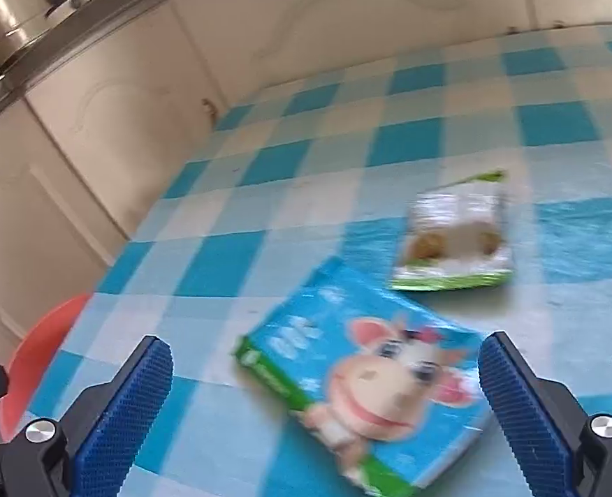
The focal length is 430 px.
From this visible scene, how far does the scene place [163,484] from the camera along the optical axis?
17.6cm

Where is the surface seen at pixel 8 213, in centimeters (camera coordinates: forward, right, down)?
(64.5, -54.4, -5.6)

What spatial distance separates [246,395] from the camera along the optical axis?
0.650 feet

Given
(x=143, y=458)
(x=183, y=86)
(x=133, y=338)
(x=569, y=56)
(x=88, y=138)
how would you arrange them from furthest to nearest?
(x=88, y=138) → (x=183, y=86) → (x=569, y=56) → (x=133, y=338) → (x=143, y=458)

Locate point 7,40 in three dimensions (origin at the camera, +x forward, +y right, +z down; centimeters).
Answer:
(82.1, -78.8, -52.1)

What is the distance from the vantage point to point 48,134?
0.716 meters

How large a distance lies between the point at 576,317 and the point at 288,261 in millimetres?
163

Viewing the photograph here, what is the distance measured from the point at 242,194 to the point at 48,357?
37.6cm

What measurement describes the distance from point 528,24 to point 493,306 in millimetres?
349

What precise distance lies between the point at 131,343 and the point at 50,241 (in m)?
0.609

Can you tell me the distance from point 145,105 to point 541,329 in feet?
2.004

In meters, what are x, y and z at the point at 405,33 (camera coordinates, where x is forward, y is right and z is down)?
(0.416, 0.106, -0.233)

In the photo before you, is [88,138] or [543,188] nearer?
[543,188]

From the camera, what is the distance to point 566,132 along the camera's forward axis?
24.1cm

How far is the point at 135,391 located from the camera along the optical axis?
0.092 metres

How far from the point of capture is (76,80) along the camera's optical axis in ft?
1.955

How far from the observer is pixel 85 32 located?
500mm

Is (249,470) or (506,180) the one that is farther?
(506,180)

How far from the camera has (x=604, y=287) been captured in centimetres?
15.9

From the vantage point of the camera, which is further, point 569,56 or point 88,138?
point 88,138

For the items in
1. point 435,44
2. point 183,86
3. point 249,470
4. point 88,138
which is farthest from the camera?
point 88,138

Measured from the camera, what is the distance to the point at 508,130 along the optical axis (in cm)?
26.5

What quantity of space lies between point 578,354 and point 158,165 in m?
0.679
